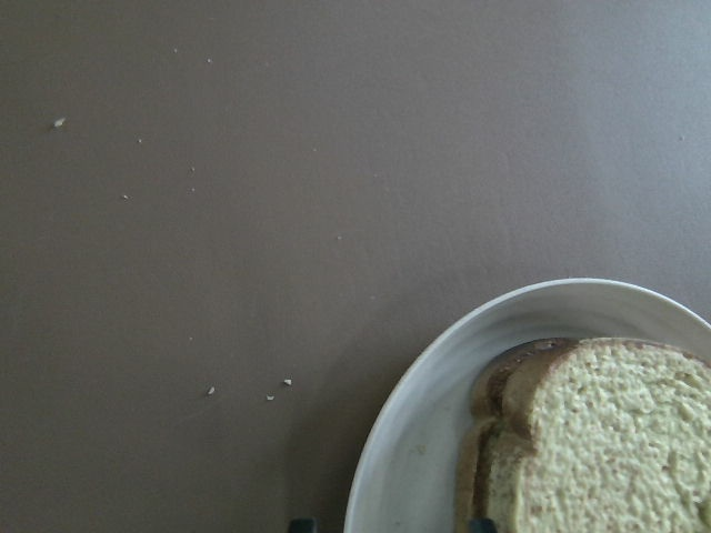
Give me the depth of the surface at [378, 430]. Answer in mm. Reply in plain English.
Along the camera's viewing axis, the surface at [378, 430] is 177 millimeters out.
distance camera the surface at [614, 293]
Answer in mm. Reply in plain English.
The range from the camera to the surface at [614, 293] is 209 millimeters.
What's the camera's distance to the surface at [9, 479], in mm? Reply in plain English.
In camera coordinates, the surface at [9, 479] has a depth of 175 millimeters.
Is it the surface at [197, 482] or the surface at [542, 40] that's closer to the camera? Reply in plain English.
Of the surface at [197, 482] and the surface at [542, 40], the one in front from the camera's view is the surface at [197, 482].
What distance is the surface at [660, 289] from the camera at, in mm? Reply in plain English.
Measured from the camera, the surface at [660, 289] is 247 millimeters away.
